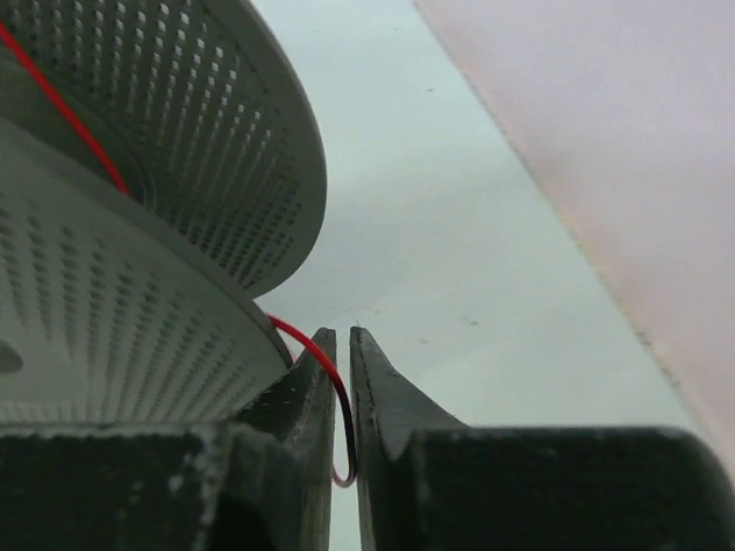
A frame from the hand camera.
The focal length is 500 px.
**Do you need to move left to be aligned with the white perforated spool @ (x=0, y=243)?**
yes

